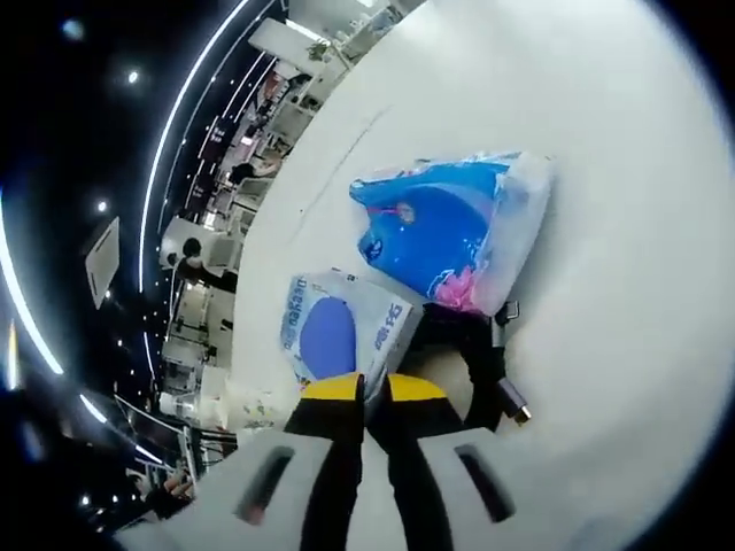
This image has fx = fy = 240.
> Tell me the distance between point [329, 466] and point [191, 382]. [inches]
262.7 in
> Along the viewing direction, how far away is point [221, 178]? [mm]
2759 mm
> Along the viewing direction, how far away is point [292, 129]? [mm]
2522 mm
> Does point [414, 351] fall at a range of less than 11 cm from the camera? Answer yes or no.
no
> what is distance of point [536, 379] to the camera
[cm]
9.1 cm
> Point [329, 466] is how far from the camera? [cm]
4.9 cm
